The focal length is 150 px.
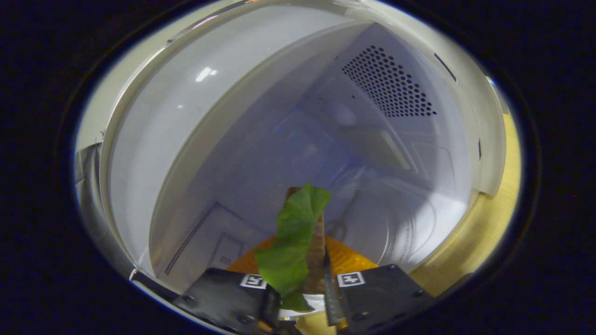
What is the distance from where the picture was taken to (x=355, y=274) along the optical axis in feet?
0.19

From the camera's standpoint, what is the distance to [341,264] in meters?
0.08

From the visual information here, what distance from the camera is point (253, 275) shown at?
0.06 meters

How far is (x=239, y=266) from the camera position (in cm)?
7.3

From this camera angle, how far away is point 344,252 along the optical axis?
0.09 metres
